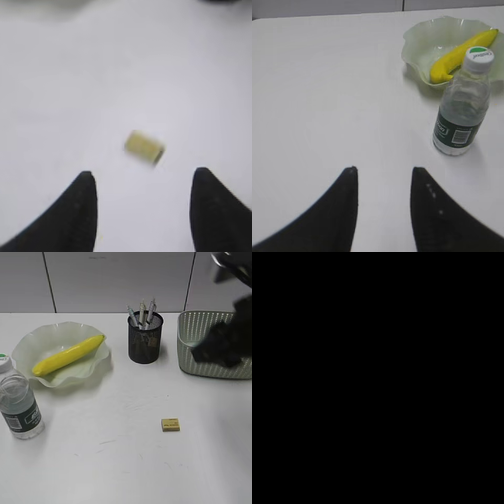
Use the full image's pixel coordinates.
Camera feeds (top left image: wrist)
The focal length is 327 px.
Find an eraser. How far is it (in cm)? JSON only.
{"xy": [144, 148], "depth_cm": 30.8}
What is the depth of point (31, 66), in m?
0.337
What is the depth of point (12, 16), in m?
0.354
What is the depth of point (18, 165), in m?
0.314
